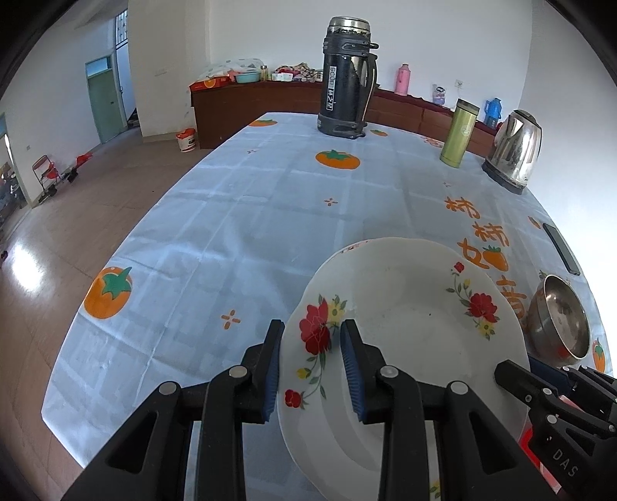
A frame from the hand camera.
Input: For this image, determine the depth of the point at (330, 183). A rough figure will do. Reply in plain English.
Output: That's 373 millimetres.
Input: Which one is closer to the lens, the point at (436, 99) or the point at (220, 328), in this image? Reply in plain English.
Output: The point at (220, 328), by the look of it.
Input: So how far is the point at (160, 245) from the point at (186, 83)? A rough figure will do. Reply in plain English.
Output: About 3203 millimetres, straight-line.
Input: Distance from camera: which is greater, the point at (319, 385) or the point at (186, 83)? Reply in plain English.
Output: The point at (186, 83), it's more distant.
